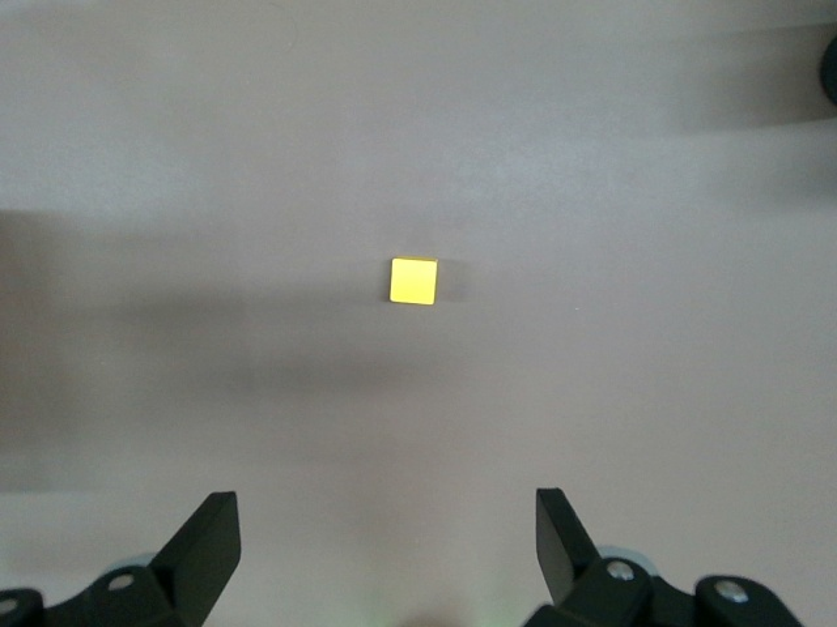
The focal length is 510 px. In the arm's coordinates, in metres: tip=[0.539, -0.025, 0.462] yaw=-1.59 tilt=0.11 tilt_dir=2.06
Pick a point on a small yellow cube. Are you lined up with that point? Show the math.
Small yellow cube: pixel (413, 273)
Going straight down, the gripper lands at: (445, 300)
Offset right in the image ≈ -0.034 m
Offset up in the image ≈ 0.037 m
Image right, in the arm's axes = (cos(yaw), sin(yaw)) = (cos(-1.59), sin(-1.59)) = (-0.019, -1.000)
Image up, in the arm's axes = (-sin(yaw), cos(yaw)) = (1.000, -0.019)
Move = offset right · image right + offset up · image up = -0.034 · (-0.019, -1.000) + 0.037 · (1.000, -0.019) = (0.038, 0.033) m
New position = tip + move = (0.539, -0.025) + (0.038, 0.033) = (0.577, 0.008) m
Length of the move = √(0.038² + 0.033²) = 0.050 m
Lined up (within 0.02 m)? 0.050 ≥ 0.02, so no
